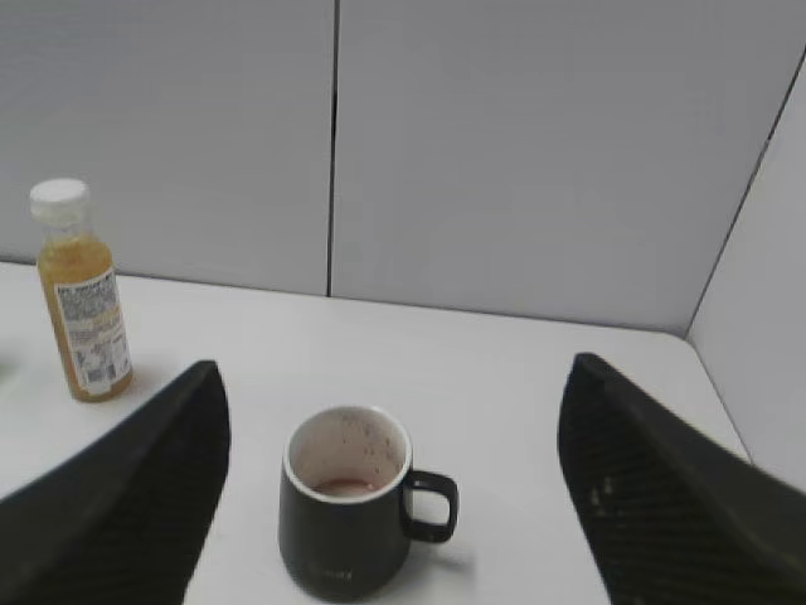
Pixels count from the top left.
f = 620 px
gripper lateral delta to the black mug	Left: 3 cm.
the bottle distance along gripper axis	33 cm.
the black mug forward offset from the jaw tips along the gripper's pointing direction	17 cm.
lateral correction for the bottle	Left.
